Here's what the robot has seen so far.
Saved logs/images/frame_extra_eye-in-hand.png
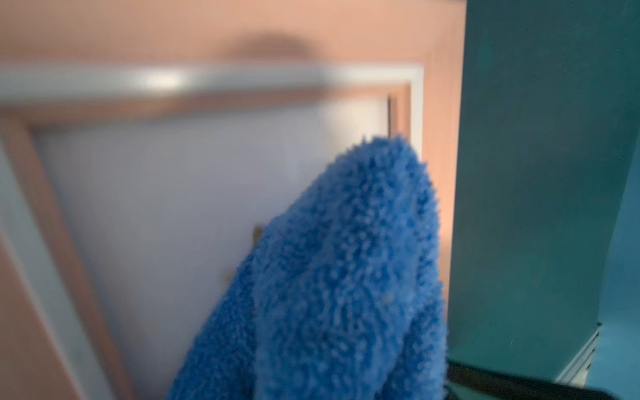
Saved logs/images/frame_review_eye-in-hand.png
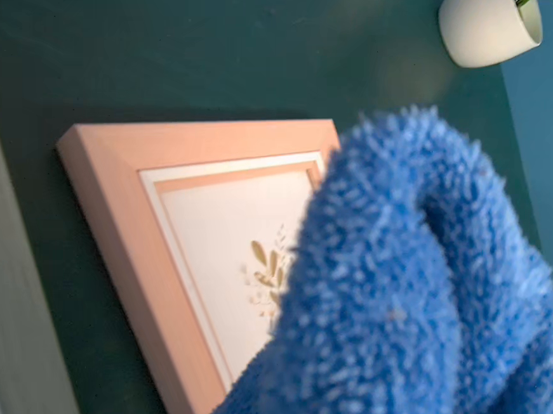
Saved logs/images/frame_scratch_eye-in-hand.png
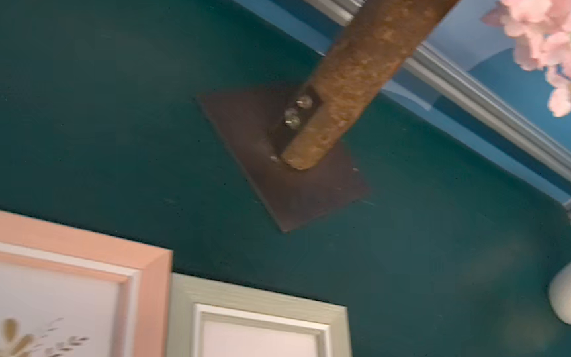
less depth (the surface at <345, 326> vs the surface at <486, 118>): The surface at <345, 326>
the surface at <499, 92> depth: 59.9 cm
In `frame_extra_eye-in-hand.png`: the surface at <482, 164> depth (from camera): 15.7 cm
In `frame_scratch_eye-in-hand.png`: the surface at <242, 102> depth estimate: 43.5 cm
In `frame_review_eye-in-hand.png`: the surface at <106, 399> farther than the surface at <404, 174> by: 12.2 cm
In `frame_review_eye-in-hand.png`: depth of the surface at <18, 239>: 16.8 cm
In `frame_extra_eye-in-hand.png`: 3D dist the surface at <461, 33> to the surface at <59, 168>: 14.2 cm
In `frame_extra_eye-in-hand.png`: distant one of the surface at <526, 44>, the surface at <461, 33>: The surface at <526, 44>
